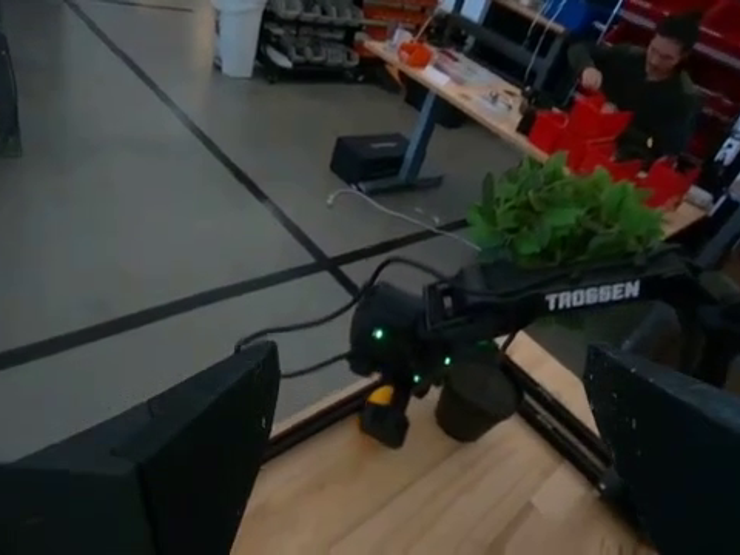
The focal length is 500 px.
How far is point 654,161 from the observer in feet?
6.586

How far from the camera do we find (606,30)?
425.5cm

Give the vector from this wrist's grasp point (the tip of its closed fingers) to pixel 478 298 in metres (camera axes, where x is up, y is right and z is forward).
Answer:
(-0.001, 0.093, 0.381)

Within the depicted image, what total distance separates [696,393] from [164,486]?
0.263 feet

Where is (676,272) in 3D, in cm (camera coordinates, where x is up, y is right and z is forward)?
(0.5, 29.5, 46.5)

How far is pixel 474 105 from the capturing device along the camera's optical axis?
2370 mm

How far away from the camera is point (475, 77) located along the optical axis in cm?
269.7

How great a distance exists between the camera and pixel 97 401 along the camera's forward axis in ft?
4.971

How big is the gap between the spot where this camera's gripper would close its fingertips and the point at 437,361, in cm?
45.1

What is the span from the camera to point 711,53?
372.9 centimetres

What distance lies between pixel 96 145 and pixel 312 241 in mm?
1201

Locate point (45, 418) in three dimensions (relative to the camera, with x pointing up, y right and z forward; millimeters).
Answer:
(-398, -913, 1433)

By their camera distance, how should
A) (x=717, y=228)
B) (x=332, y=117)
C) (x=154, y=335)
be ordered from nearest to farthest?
(x=154, y=335) < (x=717, y=228) < (x=332, y=117)

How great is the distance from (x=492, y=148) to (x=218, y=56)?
2.342 metres

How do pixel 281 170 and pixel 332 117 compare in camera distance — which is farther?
pixel 332 117

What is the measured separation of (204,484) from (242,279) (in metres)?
2.131

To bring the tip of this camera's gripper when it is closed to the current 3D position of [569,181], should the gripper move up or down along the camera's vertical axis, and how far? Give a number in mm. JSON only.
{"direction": "up", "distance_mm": 127}

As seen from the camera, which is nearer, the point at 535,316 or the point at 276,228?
the point at 535,316

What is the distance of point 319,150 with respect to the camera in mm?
3335

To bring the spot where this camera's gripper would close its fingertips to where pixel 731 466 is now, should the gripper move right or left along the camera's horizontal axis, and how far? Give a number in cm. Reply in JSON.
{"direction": "right", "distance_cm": 3.5}

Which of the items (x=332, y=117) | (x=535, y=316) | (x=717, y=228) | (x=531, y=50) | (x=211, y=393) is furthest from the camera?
(x=531, y=50)

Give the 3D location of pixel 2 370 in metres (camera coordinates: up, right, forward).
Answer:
(-0.275, -1.082, 1.506)

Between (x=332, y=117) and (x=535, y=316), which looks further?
(x=332, y=117)

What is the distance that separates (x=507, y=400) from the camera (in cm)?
70.4

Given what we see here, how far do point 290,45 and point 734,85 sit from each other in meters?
3.451

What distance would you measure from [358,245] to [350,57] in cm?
255.3

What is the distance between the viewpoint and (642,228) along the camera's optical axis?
19.94 inches
